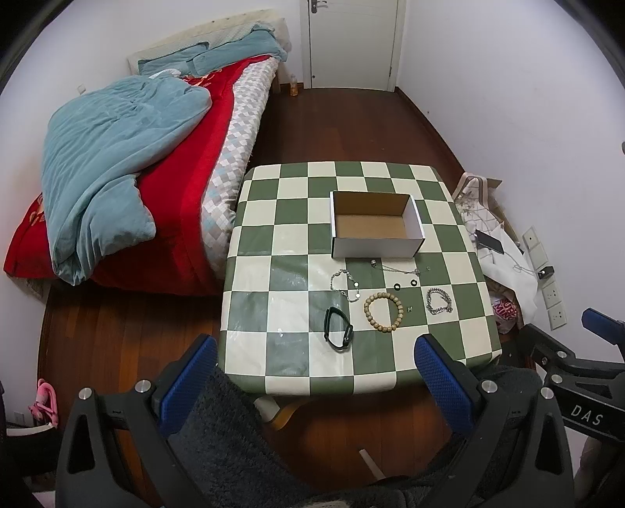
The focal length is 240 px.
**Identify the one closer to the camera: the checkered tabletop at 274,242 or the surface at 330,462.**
checkered tabletop at 274,242

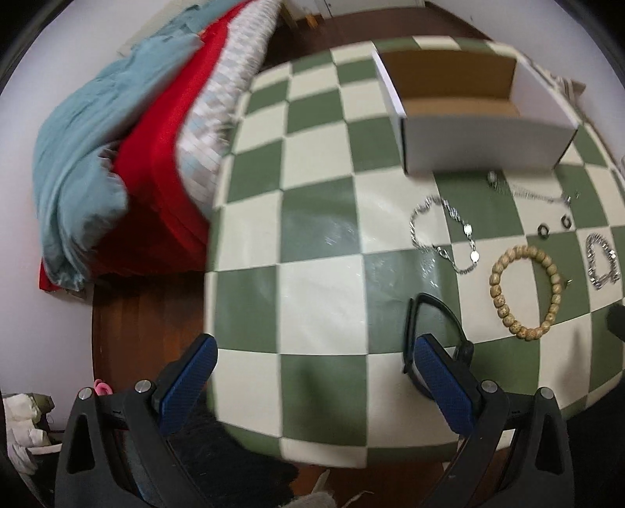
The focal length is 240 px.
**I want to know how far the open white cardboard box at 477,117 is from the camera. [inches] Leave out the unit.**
4.6

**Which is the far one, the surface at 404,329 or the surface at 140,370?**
surface at 140,370

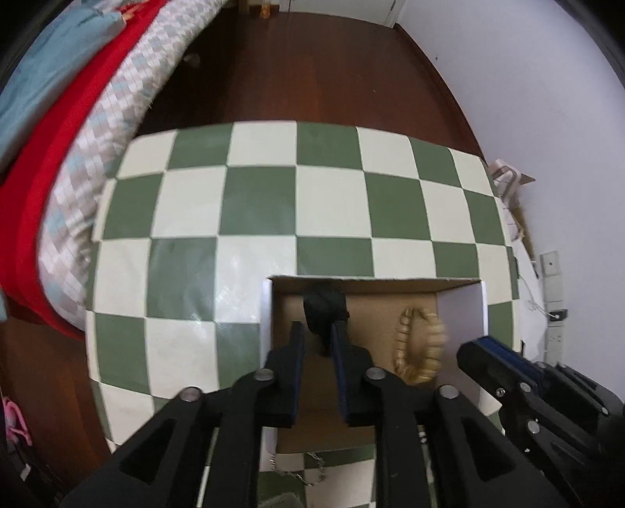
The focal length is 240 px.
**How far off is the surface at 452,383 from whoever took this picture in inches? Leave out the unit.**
7.6

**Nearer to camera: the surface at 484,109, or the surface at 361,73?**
surface at 484,109

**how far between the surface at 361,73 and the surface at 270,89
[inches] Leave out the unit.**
20.2

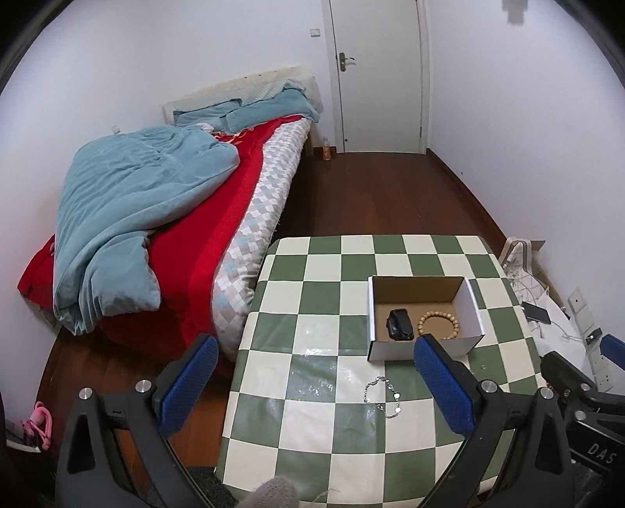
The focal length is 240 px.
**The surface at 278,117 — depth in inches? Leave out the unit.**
63.7

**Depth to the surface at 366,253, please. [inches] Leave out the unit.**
21.2

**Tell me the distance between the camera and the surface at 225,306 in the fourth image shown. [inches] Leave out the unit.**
18.6

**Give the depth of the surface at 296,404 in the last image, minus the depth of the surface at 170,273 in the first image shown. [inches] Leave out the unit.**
-12.2

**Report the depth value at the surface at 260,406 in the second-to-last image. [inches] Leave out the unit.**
2.7

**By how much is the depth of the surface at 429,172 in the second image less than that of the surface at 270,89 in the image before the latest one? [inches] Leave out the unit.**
24.7

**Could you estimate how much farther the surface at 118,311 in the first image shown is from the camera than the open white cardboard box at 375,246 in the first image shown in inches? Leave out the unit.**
16.8

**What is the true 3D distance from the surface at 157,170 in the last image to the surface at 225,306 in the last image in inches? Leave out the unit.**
24.4

